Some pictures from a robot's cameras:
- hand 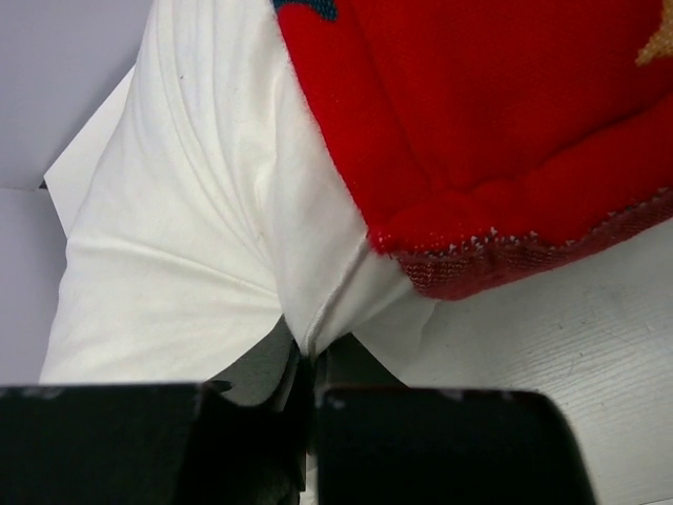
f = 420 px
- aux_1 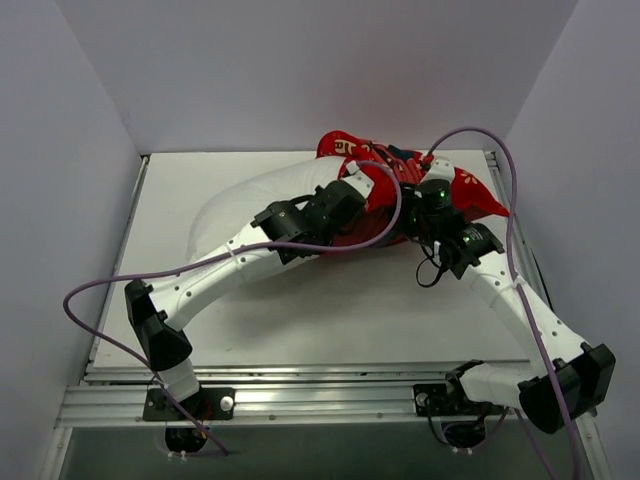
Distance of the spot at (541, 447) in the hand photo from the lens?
0.031 meters.
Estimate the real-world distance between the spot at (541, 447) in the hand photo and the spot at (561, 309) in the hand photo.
0.360 meters.
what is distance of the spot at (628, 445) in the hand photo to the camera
0.326 meters.
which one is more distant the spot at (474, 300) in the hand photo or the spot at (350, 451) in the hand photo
The spot at (474, 300) in the hand photo.
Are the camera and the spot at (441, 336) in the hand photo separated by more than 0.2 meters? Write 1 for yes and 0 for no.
1
